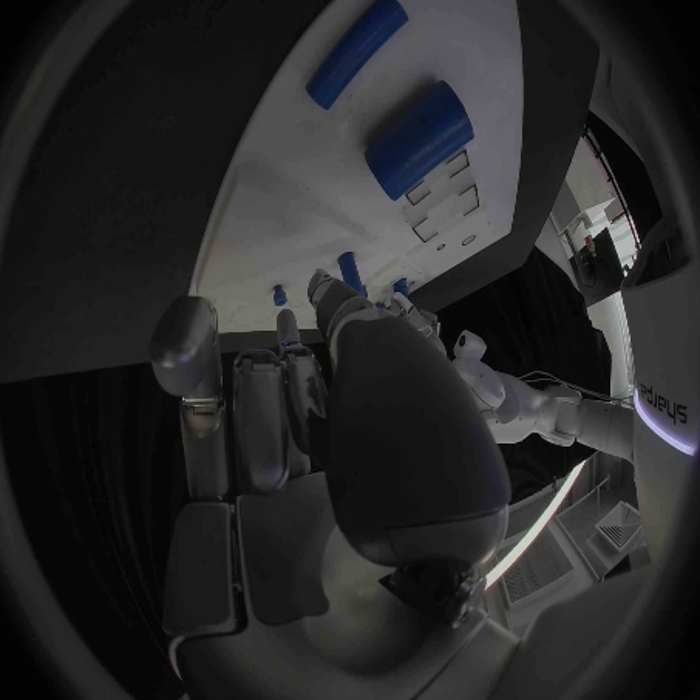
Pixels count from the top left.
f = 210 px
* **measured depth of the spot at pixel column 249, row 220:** 113 millimetres
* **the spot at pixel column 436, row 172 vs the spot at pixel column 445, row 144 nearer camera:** The spot at pixel column 445, row 144
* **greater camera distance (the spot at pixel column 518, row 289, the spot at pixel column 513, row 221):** The spot at pixel column 518, row 289
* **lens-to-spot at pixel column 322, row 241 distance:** 163 millimetres
